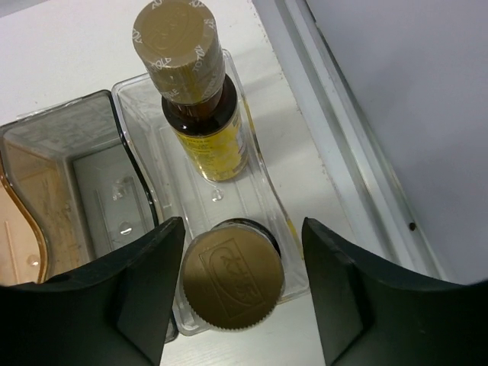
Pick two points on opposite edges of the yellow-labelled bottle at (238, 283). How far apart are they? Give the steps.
Physical size ≈ 2.8 cm
Endpoints: (209, 231), (260, 321)
Apparent size = √((260 − 209)² + (321 − 231)²) = 103 px
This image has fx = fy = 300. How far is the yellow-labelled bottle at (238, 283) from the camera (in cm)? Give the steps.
Depth = focal length × physical size / apparent size = 300 × 2.8 / 103 = 8.2 cm
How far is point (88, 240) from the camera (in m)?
0.237
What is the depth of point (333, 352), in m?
0.098
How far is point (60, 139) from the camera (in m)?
0.221
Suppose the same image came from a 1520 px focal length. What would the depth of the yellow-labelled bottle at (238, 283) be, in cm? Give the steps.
Depth = focal length × physical size / apparent size = 1520 × 2.8 / 103 = 41.3 cm
